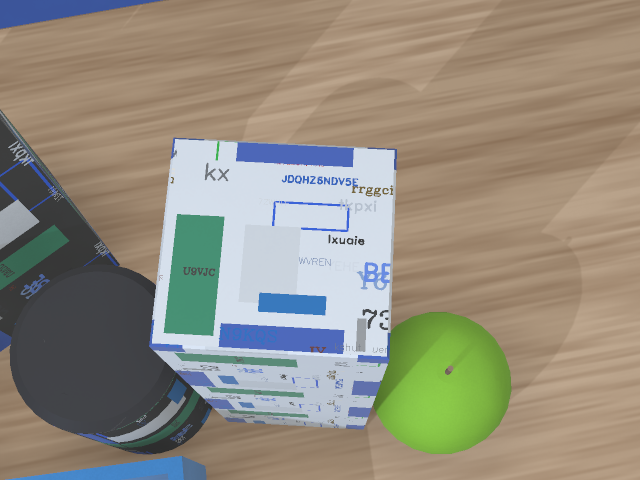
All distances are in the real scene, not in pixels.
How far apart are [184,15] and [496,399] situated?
28.3cm

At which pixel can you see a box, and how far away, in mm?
(278, 278), 261 mm

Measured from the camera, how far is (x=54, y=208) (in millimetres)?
381

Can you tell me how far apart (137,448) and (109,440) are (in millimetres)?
46

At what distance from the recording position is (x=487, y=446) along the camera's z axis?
45.0cm

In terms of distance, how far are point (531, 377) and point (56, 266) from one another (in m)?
0.242

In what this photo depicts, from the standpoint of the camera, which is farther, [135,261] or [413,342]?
[135,261]

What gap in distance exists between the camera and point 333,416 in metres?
0.403

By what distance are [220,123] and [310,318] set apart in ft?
0.876

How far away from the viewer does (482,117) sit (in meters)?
0.503

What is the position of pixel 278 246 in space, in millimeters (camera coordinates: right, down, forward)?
(-12, 2, 264)

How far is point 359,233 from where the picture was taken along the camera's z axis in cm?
26.5

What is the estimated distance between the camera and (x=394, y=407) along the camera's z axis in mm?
407

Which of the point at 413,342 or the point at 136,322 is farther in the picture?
the point at 413,342

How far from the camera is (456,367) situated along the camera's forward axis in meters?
0.400

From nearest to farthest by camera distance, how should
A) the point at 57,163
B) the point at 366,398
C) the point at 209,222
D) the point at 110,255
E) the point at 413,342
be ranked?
the point at 209,222 < the point at 366,398 < the point at 413,342 < the point at 110,255 < the point at 57,163

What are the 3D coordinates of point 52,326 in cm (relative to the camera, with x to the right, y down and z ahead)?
(-10.3, 3.3, 34.6)

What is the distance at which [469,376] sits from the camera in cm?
40.0
